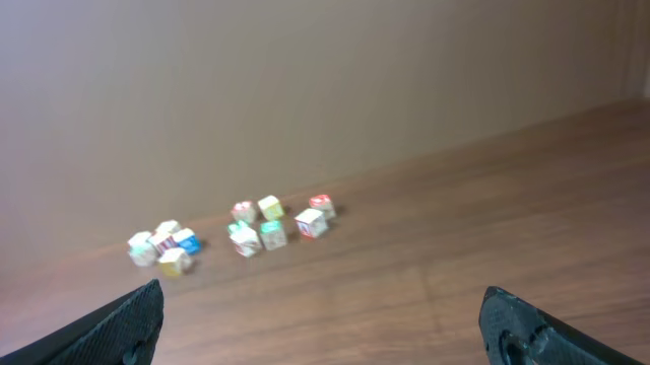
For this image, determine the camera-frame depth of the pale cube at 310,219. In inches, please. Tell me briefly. Around 18.6 in.
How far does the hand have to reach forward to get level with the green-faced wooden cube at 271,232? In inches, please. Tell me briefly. Roughly 13.0 in ahead of the tips.
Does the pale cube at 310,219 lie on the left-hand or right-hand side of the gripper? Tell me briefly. Left, I think.
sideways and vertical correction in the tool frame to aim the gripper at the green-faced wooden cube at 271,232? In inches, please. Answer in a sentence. It's 3.0 in to the left and 7.7 in down in the gripper's frame.
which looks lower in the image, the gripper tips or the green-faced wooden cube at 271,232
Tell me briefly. The gripper tips are lower in the image.
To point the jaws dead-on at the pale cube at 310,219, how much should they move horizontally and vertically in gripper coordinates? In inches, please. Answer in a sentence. The alignment correction needed for the pale cube at 310,219 in the gripper's own frame is 0.8 in to the left and 6.9 in down.
